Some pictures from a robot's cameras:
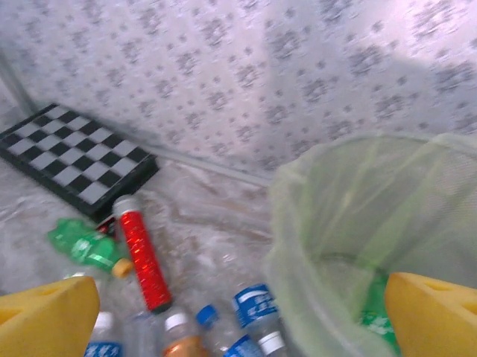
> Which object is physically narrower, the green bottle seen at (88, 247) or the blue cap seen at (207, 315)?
The blue cap
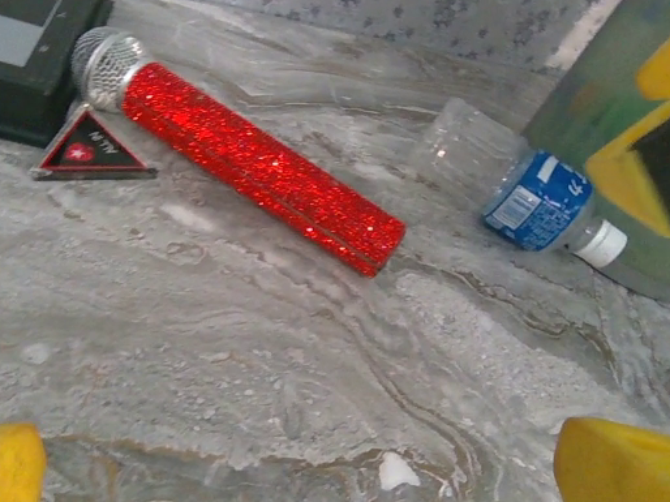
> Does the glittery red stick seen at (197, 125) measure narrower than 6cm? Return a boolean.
True
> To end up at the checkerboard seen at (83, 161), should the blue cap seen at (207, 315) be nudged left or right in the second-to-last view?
Left
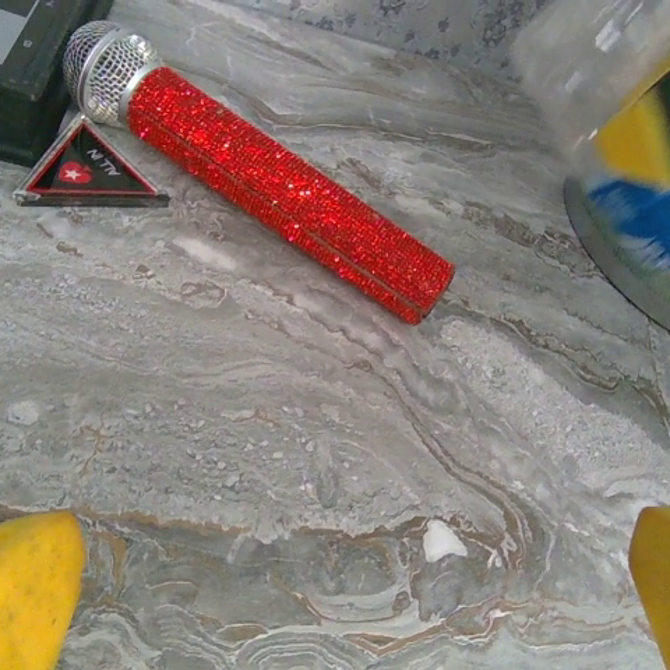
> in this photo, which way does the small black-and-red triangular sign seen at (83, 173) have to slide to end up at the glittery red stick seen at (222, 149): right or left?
Right
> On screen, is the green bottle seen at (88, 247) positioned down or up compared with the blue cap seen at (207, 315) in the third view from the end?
Up
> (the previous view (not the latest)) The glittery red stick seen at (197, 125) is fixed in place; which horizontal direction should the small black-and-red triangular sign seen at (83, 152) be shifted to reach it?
Right
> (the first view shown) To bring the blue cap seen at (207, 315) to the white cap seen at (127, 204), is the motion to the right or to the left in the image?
Left
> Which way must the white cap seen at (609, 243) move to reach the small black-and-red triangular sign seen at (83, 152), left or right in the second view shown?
Left
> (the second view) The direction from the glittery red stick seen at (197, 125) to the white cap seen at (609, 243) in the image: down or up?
Down
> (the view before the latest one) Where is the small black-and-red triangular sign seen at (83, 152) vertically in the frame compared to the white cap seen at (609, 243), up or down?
Up
